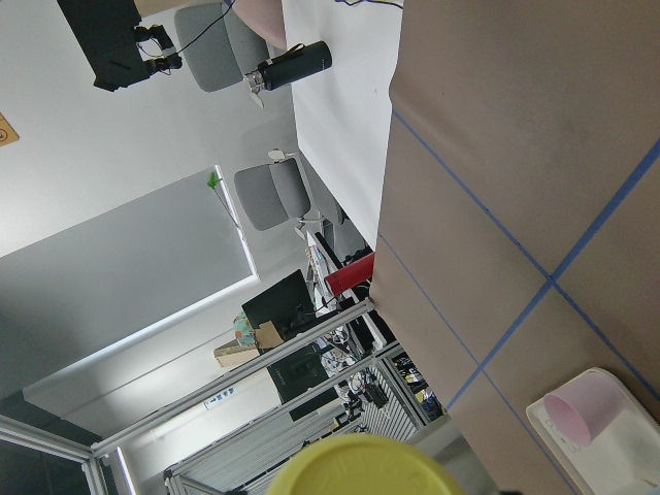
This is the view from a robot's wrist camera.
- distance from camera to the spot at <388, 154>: 94.6 cm
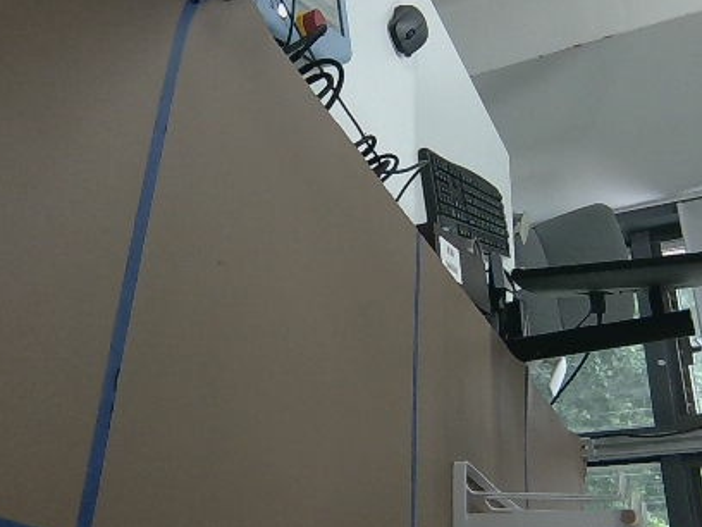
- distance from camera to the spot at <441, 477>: 78.4 cm
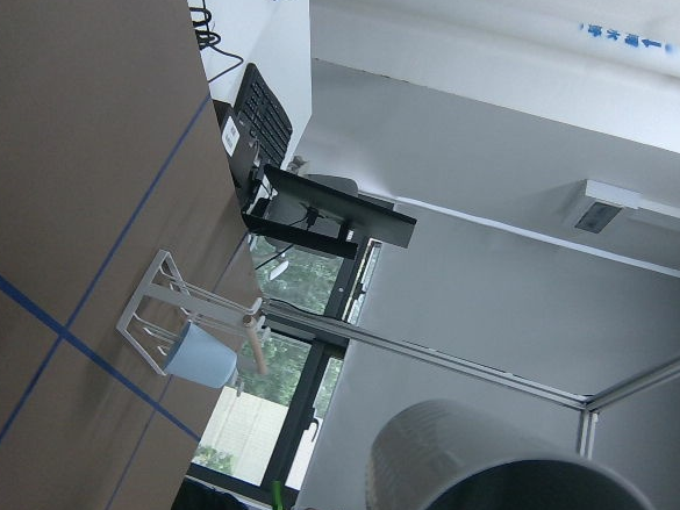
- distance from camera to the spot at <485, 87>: 233.0 cm
